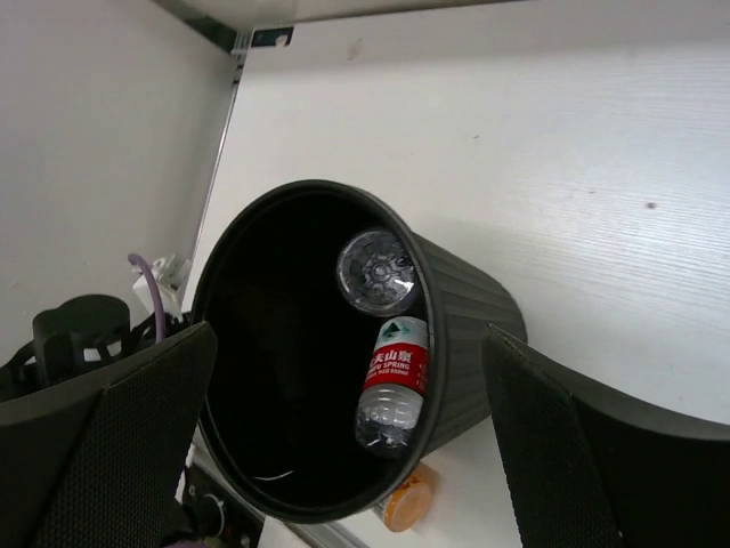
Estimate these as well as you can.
### Does the bin at 294,345 lie on the left-hand or right-hand side of the gripper?
Looks like left.

### Estimate how much forward motion is left before the fingertips draw even with the bin at 294,345. Use centimetres. Round it.
Estimated 15 centimeters.

